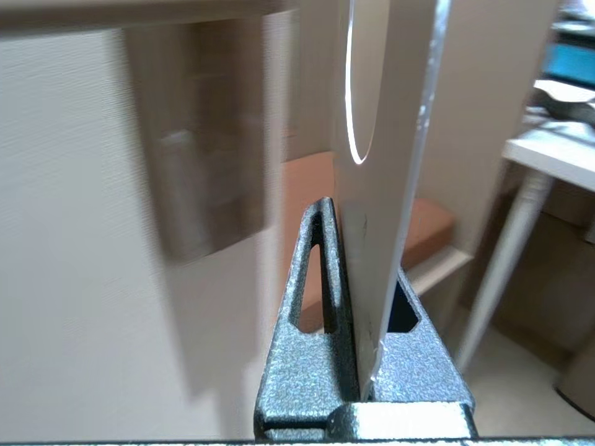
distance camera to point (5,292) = 193 millimetres
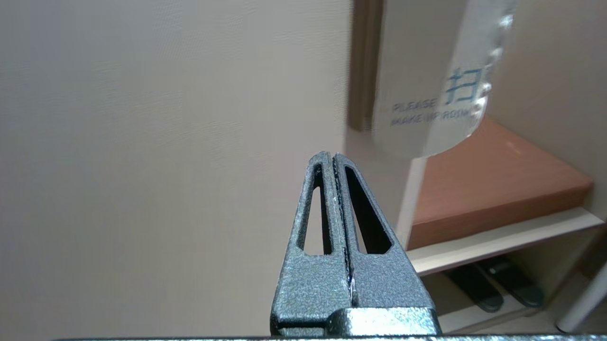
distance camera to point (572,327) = 893 millimetres
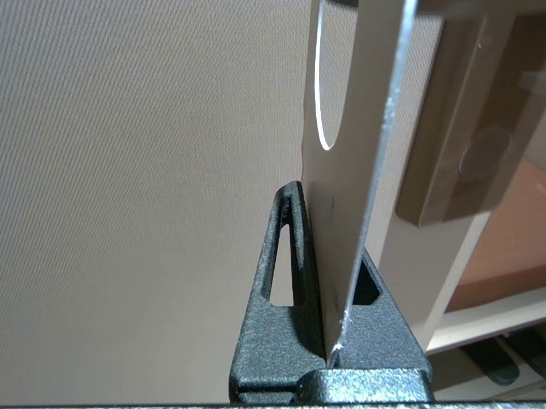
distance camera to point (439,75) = 194 millimetres
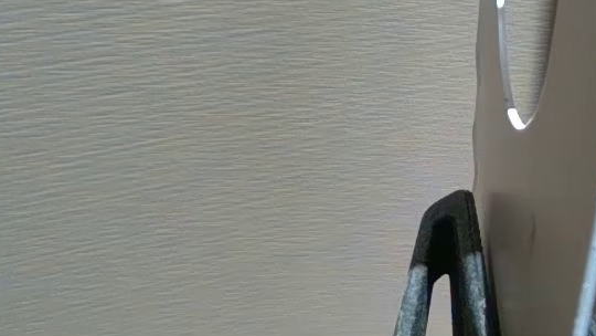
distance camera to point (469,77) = 184 millimetres
